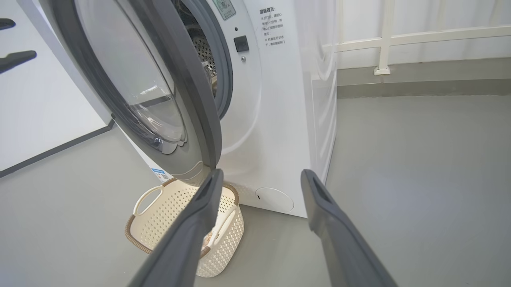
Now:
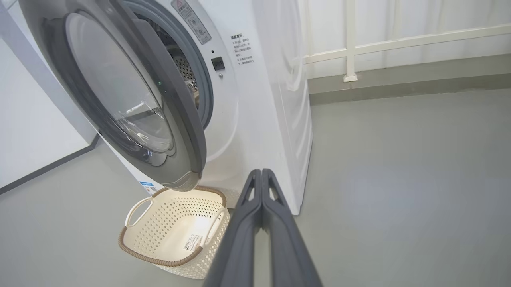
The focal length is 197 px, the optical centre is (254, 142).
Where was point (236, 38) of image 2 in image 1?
[266, 12]
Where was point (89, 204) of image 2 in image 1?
[102, 185]
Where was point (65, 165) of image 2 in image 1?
[83, 144]
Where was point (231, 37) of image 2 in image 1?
[260, 11]
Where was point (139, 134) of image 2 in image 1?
[150, 119]
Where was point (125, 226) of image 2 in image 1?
[133, 214]
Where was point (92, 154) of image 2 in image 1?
[108, 135]
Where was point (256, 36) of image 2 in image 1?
[291, 10]
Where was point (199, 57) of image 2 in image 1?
[219, 36]
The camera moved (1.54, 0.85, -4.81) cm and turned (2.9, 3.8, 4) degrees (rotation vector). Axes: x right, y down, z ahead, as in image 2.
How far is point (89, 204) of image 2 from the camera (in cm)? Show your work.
Same point in image 1: (102, 185)
Lens distortion: small
With the camera's turn undone = (102, 185) rotated by (-2.9, -3.8, -4) degrees = (82, 210)
Shift in x = 82 - 89 = -7 px, too small to triangulate
Depth: about 89.0 cm
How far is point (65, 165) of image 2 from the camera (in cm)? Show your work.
Same point in image 1: (83, 144)
Lens distortion: too large to triangulate
Depth: about 133.2 cm
